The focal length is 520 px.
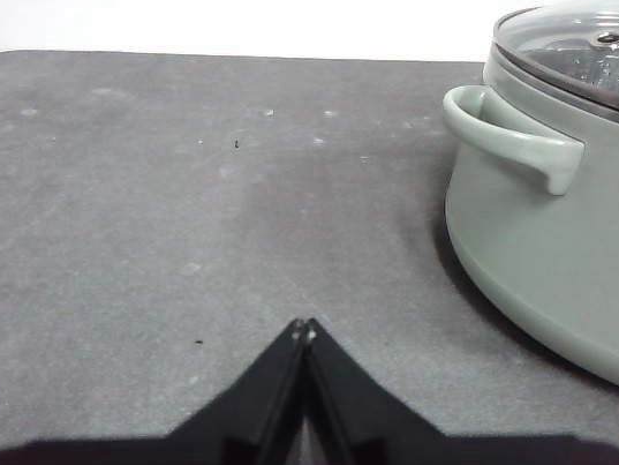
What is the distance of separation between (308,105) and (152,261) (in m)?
0.302

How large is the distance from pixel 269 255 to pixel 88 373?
130mm

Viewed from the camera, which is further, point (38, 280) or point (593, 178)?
point (38, 280)

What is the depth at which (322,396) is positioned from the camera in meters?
0.094

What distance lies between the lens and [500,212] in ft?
0.852

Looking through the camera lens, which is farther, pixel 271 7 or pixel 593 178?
pixel 271 7

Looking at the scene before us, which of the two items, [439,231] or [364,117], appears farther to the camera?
[364,117]

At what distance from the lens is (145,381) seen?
255mm

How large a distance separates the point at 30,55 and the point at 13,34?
4.8 cm

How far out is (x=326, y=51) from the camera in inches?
28.58

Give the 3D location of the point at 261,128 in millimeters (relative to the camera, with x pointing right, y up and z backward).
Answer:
(-47, 102, -511)

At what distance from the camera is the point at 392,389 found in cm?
25.7

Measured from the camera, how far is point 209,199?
398 millimetres

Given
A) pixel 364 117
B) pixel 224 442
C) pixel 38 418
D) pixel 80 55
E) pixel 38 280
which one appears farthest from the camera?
pixel 80 55

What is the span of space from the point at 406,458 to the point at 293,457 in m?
0.067

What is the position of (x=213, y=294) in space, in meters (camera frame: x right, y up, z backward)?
(-0.056, -0.037, -0.308)

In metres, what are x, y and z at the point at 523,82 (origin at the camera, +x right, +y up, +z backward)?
(0.097, 0.068, -0.239)

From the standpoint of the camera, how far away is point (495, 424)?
24.3 cm

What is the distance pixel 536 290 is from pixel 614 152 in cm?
7.6

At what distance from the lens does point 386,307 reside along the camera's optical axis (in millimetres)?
306

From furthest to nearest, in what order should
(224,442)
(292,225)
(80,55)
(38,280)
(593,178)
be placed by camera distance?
(80,55) → (292,225) → (38,280) → (593,178) → (224,442)

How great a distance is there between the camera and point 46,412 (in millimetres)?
238

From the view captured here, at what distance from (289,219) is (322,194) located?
0.149 ft
